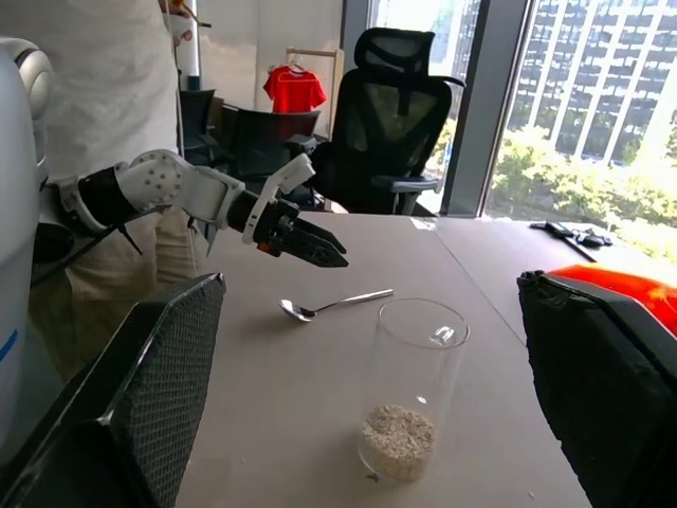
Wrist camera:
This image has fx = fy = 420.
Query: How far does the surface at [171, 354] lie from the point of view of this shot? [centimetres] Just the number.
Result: 7.1
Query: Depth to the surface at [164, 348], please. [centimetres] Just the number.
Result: 6.9
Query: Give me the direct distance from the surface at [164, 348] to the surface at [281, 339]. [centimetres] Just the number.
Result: 38.8
